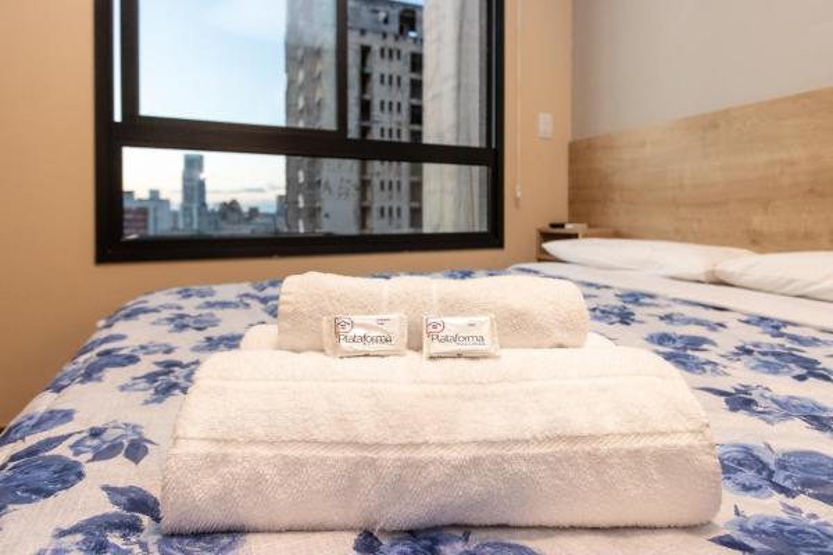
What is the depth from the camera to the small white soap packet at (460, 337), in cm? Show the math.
Edges: (422, 337), (496, 336)
True size across the view ≈ 7.5 cm
Size in the image = sqrt((496 - 422)^2 + (337 - 336)^2) = 74 px
Focal length ≈ 540 px
Distance = focal length * true size / size in the image = 540 * 7.5 / 74 = 54.7 cm
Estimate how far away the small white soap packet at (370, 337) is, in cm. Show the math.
Edges: (322, 337), (408, 334)
True size across the view ≈ 8.8 cm
Size in the image = sqrt((408 - 322)^2 + (337 - 334)^2) = 86 px
Distance = focal length * true size / size in the image = 540 * 8.8 / 86 = 55.3 cm
